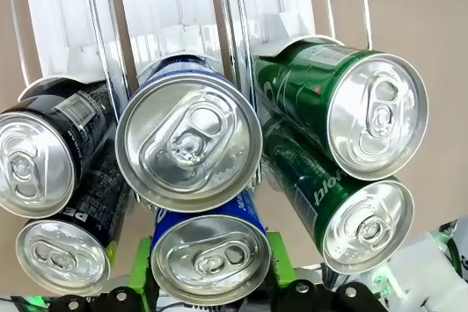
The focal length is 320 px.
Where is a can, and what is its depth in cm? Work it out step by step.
Location: (211, 255)
Endpoints: (151, 265), (267, 240)
Size in the image = sqrt((267 - 151)**2 + (265 - 240)**2) = 119 px
Physical size ~ 4.8 cm
Depth = focal length * physical size / size in the image = 320 * 4.8 / 119 = 12.9 cm
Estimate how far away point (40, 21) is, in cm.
20.6
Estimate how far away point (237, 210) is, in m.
0.127
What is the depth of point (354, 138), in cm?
10.9
